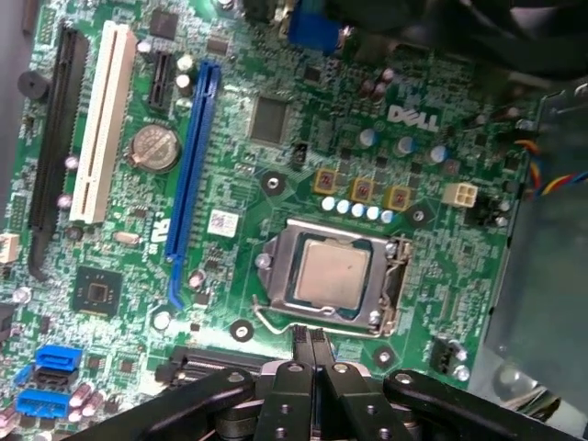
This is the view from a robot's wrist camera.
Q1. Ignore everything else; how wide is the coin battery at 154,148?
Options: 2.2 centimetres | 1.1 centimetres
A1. 2.2 centimetres

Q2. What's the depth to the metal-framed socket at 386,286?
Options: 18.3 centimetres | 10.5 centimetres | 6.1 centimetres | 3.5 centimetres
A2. 18.3 centimetres

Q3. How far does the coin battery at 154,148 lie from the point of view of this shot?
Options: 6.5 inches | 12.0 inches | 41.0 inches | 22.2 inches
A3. 6.5 inches

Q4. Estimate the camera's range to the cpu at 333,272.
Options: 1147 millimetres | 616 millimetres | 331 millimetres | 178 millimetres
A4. 178 millimetres

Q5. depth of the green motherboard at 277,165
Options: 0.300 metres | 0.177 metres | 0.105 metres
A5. 0.177 metres

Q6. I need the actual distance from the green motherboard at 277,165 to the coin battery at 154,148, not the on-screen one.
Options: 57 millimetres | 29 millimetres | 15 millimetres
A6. 57 millimetres

